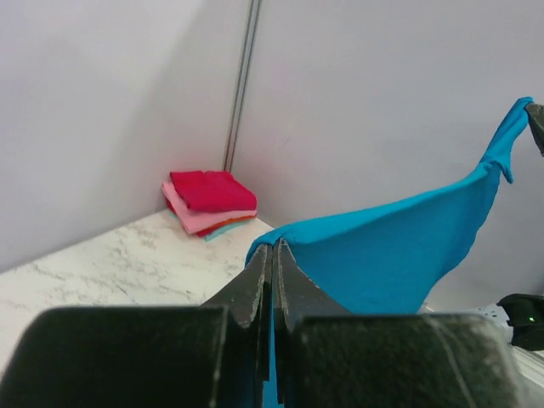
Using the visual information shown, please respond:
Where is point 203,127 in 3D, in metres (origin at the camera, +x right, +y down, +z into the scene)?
(-0.236, -0.251, 1.076)

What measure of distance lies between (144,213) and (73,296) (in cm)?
34.9

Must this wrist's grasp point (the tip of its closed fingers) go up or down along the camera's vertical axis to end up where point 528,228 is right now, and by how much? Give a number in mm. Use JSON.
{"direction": "down", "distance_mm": 35}

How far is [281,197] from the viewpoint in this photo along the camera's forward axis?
3.826ft

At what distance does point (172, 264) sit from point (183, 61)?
548mm

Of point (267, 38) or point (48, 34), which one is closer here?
point (48, 34)

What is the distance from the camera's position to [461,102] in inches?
29.79

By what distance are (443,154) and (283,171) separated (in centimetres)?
49.9

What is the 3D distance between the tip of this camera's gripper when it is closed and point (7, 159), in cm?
75.4

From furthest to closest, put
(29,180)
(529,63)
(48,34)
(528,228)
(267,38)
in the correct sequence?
(267,38)
(528,228)
(29,180)
(529,63)
(48,34)

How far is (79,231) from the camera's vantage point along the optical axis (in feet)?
2.875

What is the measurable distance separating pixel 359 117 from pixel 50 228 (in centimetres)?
84.4

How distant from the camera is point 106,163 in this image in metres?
0.849

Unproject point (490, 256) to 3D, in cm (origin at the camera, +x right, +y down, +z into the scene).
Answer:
(54.9, 13.1, 84.6)

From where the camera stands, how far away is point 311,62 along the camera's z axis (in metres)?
0.947

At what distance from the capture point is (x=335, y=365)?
0.099 ft

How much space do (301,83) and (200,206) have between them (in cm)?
46.9

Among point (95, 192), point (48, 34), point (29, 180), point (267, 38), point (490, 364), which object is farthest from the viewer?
point (267, 38)

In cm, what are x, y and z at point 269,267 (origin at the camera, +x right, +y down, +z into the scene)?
(-0.2, 2.0, 10.8)

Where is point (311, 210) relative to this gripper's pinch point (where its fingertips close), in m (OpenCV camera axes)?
(0.118, -0.002, 0.963)

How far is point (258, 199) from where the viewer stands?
4.021ft

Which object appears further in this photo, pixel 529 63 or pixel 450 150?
pixel 450 150

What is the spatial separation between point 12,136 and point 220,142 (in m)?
0.624

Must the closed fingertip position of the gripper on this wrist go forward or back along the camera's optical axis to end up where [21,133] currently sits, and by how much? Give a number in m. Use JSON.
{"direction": "forward", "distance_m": 0.513}

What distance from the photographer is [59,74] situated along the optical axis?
2.186 ft

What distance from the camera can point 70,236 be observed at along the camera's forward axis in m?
0.862
